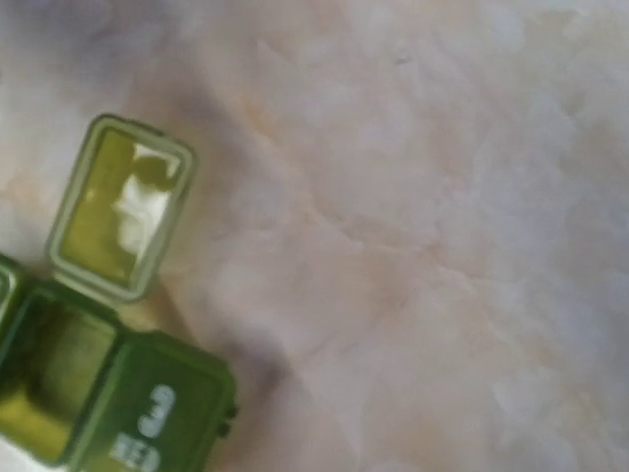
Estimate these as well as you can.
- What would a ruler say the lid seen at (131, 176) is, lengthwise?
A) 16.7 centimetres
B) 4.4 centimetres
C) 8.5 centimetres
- B
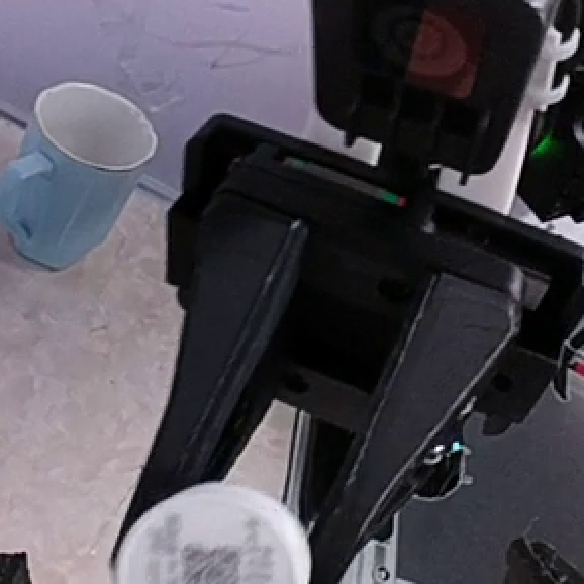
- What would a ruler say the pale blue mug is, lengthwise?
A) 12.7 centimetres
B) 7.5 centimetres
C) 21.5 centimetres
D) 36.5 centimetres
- A
